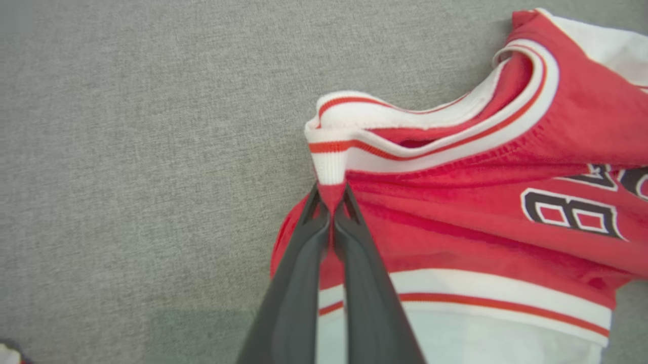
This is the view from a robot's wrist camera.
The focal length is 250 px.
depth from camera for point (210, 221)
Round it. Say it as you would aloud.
twelve centimetres
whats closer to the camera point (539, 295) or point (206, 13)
point (539, 295)
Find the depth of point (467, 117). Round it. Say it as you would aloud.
eleven centimetres
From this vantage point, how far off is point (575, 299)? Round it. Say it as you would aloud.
eleven centimetres
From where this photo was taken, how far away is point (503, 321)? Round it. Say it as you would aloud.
ten centimetres
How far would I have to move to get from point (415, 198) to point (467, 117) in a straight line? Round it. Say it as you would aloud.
four centimetres
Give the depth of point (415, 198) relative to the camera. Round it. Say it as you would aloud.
twelve centimetres
